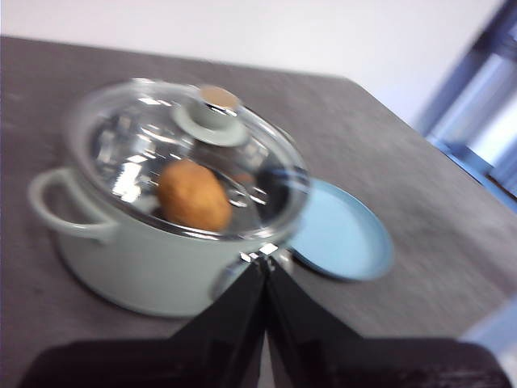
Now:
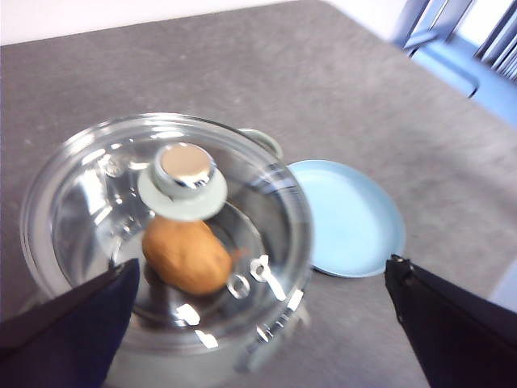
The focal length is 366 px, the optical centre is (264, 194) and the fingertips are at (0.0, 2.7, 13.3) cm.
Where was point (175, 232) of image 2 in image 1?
[190, 174]
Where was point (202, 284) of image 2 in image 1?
[201, 218]
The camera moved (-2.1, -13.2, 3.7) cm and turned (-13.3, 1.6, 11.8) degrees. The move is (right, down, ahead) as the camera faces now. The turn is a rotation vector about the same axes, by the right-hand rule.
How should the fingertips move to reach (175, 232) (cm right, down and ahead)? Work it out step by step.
Same point in image 1: (190, 174)
Lens distortion: small
Corrected for the turn = (190, 174) rotated by (13.3, -1.6, -11.8) degrees = (165, 104)
Shift in y = 104 - 232 = -128 px
Pixels from centre = 104 - 194 = -90 px
Depth = (focal length * move down - pixels from centre * move ahead) / shift = (366 * (-13.2) - (-90) * 3.7) / (-128) = (-4831.2 - (-333)) / (-128) = -4498.2 / (-128) = 35.1 cm
Right of the camera = (x - centre x) * depth / focal length = (175 - 264) * 35.1 / 366 = -8.5 cm
Down from the camera = (y - centre y) * depth / focal length = (232 - 194) * 35.1 / 366 = 3.6 cm
Offset = (right, down, depth) - fingertips = (-8.5, 3.6, 35.1) - (0.0, 2.7, 13.3) = (-8.5, 0.9, 21.8) cm
Is that point where the fingertips would close? no
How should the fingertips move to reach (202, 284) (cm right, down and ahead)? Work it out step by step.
Same point in image 1: (201, 218)
Lens distortion: small
Corrected for the turn = (201, 218) rotated by (13.3, -1.6, -11.8) degrees = (187, 147)
Shift in y = 147 - 284 = -137 px
Pixels from centre = 147 - 194 = -47 px
Depth = (focal length * move down - pixels from centre * move ahead) / shift = (366 * (-13.2) - (-47) * 3.7) / (-137) = (-4831.2 - (-173.9)) / (-137) = -4657.3 / (-137) = 34.0 cm
Right of the camera = (x - centre x) * depth / focal length = (202 - 264) * 34.0 / 366 = -5.8 cm
Down from the camera = (y - centre y) * depth / focal length = (284 - 194) * 34.0 / 366 = 8.4 cm
Offset = (right, down, depth) - fingertips = (-5.8, 8.4, 34.0) - (0.0, 2.7, 13.3) = (-5.8, 5.7, 20.7) cm
Is that point where the fingertips would close? no
